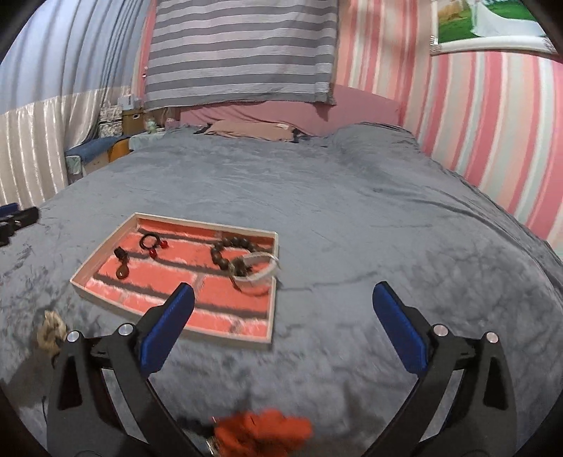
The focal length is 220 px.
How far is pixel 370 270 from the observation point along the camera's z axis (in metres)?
0.400

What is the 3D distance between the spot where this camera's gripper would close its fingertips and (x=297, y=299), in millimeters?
222

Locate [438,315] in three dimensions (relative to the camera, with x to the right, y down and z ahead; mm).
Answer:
(271, 158, 277)

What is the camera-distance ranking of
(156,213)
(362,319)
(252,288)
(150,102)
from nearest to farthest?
1. (362,319)
2. (252,288)
3. (156,213)
4. (150,102)

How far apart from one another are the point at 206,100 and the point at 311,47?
3.320 ft

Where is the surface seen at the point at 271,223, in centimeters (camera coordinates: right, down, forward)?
(-2.4, -0.2, 52.6)

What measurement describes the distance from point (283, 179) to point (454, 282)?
64.3 cm

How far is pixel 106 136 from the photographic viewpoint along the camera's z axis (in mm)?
1446

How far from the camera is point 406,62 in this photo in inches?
54.42

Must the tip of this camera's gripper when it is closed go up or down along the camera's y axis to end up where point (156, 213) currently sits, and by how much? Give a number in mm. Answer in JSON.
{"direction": "up", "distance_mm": 62}

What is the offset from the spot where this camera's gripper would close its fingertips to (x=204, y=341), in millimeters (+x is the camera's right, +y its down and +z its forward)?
(-98, 112, 105)

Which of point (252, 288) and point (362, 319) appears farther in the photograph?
point (252, 288)

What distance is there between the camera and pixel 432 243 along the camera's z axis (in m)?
0.421

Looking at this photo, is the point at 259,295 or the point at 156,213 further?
the point at 156,213

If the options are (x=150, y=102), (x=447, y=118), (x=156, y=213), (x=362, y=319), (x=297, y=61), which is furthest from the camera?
(x=150, y=102)

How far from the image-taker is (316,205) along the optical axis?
0.642 m

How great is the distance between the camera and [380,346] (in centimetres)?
25.3

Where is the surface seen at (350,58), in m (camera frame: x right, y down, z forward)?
(0.631, -1.503, 1.486)

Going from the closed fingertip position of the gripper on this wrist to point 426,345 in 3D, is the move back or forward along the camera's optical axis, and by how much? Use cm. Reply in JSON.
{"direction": "back", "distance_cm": 7.1}

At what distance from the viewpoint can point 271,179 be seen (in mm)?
775

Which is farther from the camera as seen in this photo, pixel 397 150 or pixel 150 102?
pixel 150 102

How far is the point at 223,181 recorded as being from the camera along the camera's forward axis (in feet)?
2.327

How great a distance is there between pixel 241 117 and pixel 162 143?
2.656ft

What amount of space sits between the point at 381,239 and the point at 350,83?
1781 mm

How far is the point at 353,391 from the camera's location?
0.198 metres

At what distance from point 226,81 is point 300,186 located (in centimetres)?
141.4

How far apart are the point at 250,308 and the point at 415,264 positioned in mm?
341
